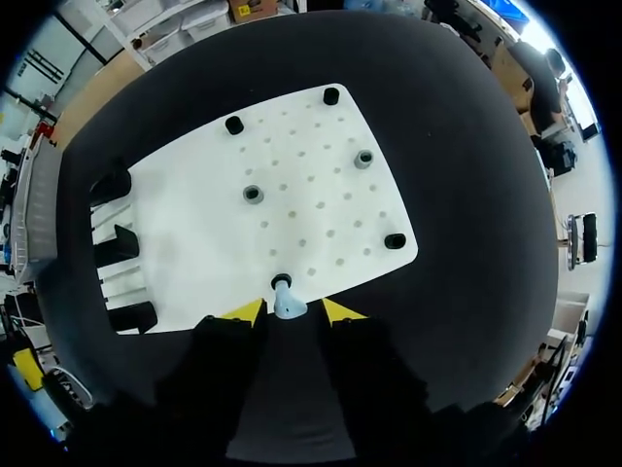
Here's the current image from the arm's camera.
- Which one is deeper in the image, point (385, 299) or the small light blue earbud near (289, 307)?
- Point (385, 299)
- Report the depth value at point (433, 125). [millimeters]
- About 147 millimeters
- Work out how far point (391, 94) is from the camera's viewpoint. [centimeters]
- About 15.0 centimeters
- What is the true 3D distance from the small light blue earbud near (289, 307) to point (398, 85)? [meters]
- About 0.218 meters
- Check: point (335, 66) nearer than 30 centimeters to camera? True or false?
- True
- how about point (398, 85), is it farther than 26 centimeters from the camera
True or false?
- False
